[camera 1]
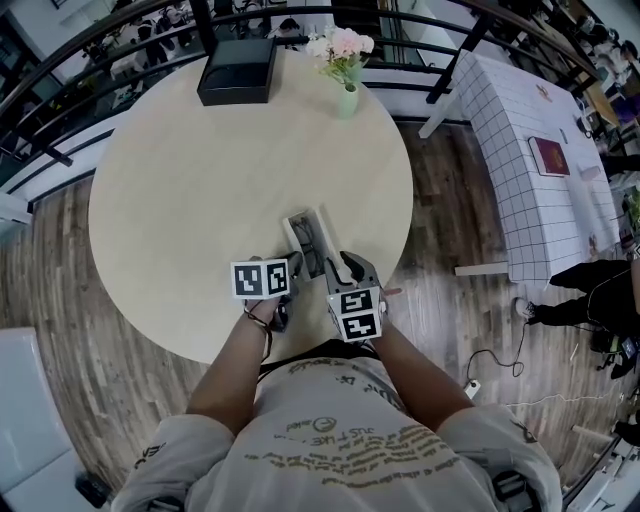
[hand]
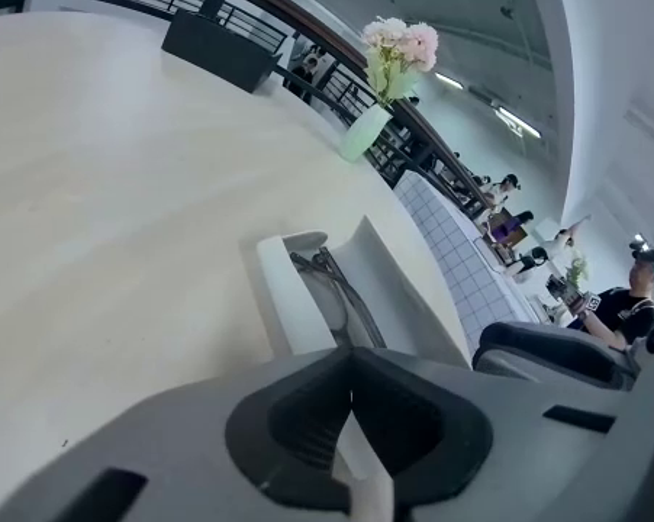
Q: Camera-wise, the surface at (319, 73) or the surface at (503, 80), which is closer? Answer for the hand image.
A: the surface at (503, 80)
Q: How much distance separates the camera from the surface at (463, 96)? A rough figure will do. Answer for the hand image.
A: ~4.1 m
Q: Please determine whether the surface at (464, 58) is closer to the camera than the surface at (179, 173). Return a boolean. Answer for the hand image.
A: false
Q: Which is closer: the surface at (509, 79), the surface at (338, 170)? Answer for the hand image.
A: the surface at (338, 170)
